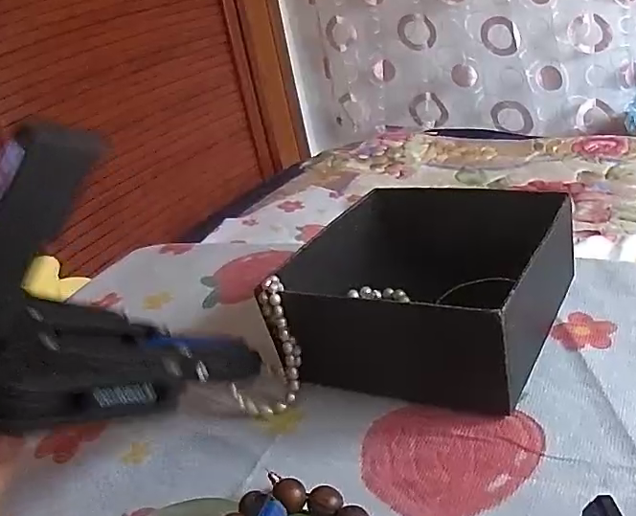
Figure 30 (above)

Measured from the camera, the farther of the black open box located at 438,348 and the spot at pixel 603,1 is the spot at pixel 603,1.
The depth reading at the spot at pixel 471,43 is 2031 mm.
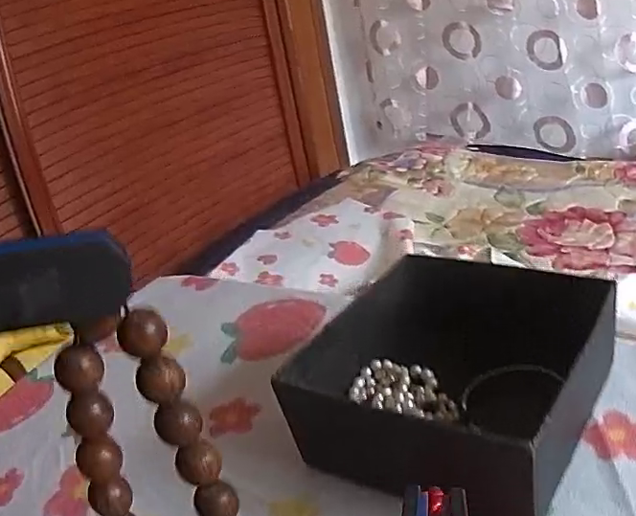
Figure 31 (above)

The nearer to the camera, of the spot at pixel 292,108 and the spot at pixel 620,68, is the spot at pixel 292,108.
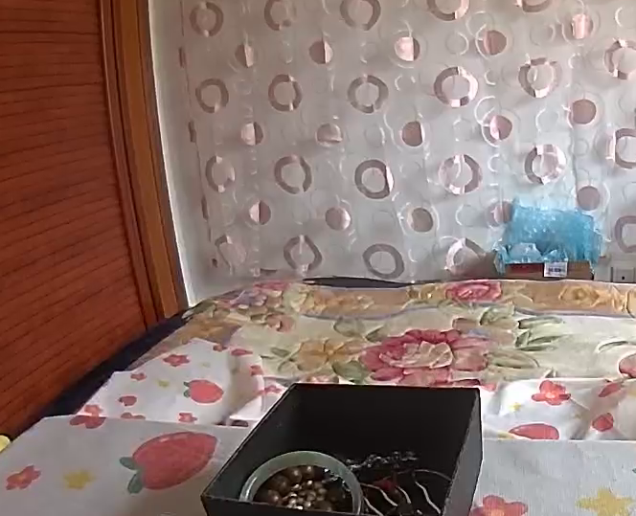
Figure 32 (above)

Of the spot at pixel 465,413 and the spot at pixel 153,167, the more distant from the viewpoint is the spot at pixel 153,167.
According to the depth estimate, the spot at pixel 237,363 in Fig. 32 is 1193 mm from the camera.
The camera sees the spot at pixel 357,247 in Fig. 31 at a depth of 1111 mm.
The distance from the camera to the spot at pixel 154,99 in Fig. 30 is 1212 mm.
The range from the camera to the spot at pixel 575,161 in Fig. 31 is 1346 mm.
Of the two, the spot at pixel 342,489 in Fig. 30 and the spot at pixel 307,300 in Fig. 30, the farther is the spot at pixel 307,300 in Fig. 30.
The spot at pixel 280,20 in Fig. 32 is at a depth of 2157 mm.
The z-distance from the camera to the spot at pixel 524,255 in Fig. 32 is 1989 mm.
